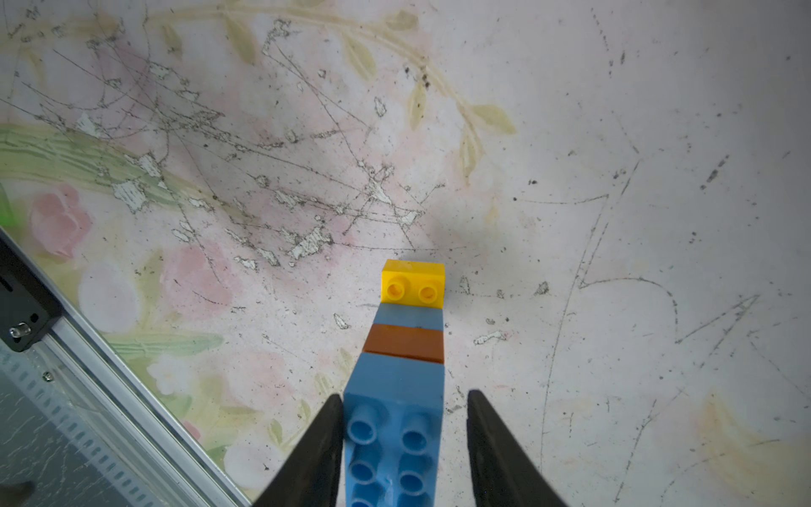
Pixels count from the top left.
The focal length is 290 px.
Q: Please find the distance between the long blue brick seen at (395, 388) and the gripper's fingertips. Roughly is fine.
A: 1 cm
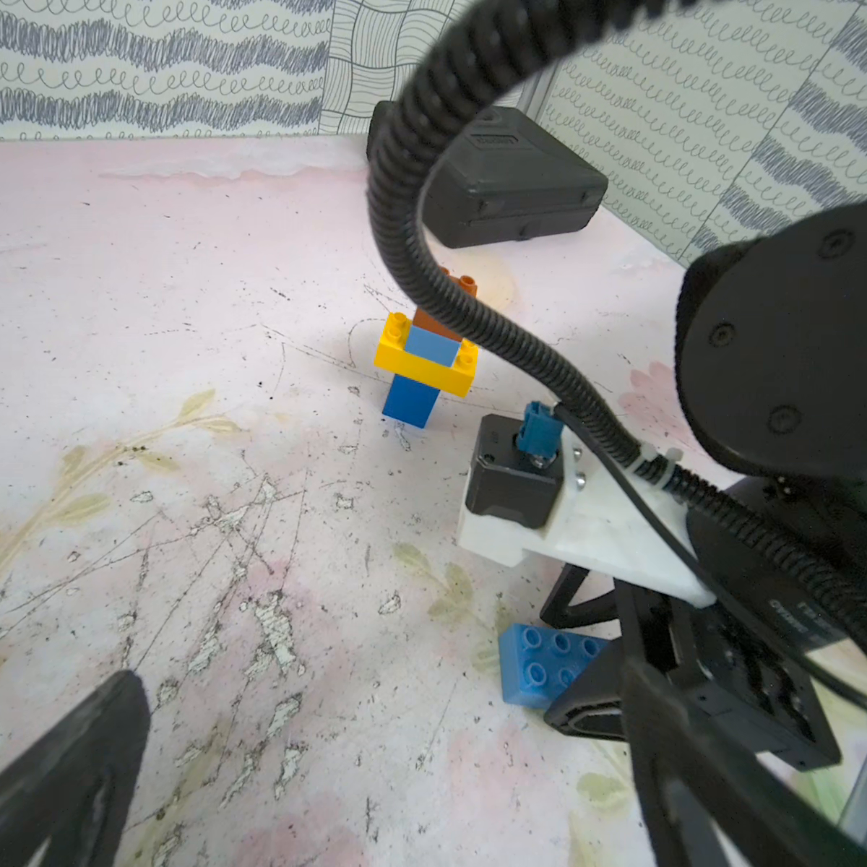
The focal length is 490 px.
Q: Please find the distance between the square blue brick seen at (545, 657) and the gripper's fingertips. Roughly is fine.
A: 18 cm
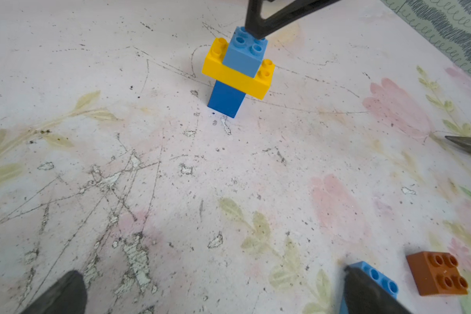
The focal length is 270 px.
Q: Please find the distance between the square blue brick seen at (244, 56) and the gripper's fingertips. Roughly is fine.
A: 18 cm
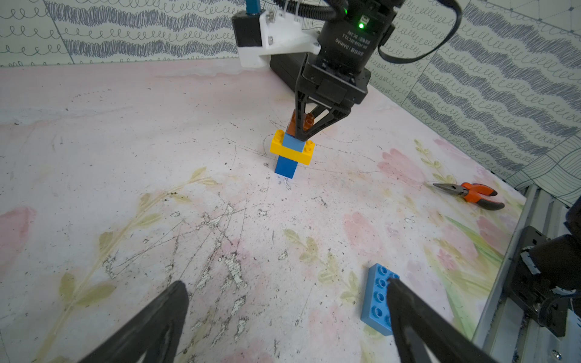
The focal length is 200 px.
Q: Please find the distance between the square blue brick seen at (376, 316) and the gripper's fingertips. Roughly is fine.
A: 18 cm
